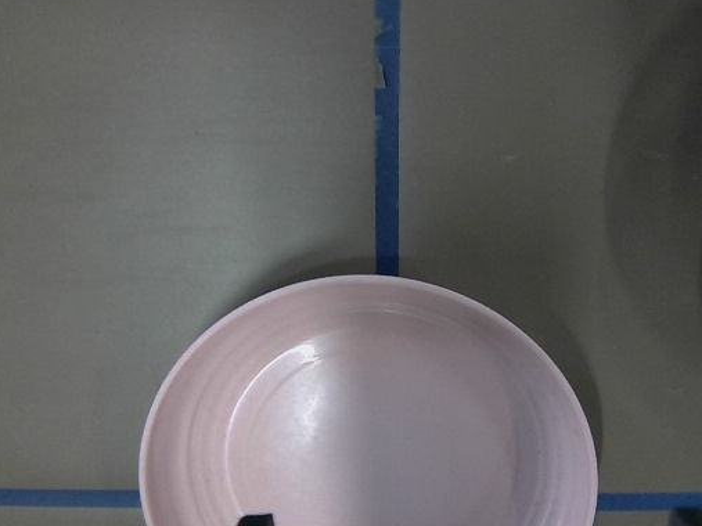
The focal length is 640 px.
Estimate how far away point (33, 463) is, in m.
0.304
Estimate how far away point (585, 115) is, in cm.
25.8
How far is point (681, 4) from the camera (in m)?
0.247
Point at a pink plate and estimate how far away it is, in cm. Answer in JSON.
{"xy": [373, 410], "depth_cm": 29.0}
